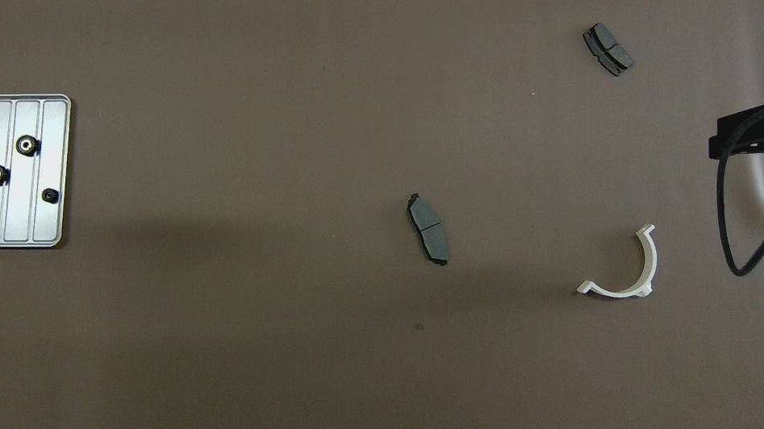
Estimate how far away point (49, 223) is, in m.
0.851
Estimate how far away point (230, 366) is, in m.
0.838
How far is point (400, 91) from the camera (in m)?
0.896
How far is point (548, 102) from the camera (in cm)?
89.6
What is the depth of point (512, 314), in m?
0.854
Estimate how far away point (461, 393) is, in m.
0.840
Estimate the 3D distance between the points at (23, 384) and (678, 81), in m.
1.126
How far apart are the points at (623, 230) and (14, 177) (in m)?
0.958
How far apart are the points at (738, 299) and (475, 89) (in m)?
0.519
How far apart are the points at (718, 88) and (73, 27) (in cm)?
105.4
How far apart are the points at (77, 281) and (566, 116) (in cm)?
81.4
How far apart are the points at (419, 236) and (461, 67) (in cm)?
28.5
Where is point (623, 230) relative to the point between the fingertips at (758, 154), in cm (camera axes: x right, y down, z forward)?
5.3, 10.8, 33.6
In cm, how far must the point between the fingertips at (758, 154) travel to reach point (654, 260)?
36.7
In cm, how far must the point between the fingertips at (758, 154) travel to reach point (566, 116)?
37.1
